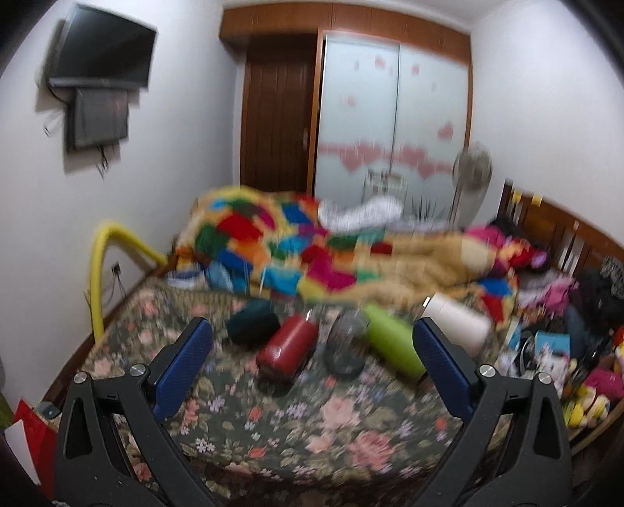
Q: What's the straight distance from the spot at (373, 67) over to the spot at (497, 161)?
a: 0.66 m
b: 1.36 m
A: b
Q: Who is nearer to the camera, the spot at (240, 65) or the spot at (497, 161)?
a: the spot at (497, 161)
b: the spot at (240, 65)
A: a
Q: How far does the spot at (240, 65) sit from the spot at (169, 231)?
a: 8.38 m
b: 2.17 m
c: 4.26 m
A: b
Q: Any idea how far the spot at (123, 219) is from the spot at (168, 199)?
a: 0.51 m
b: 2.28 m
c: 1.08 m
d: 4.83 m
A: a
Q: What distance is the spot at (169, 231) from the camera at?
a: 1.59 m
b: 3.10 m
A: a
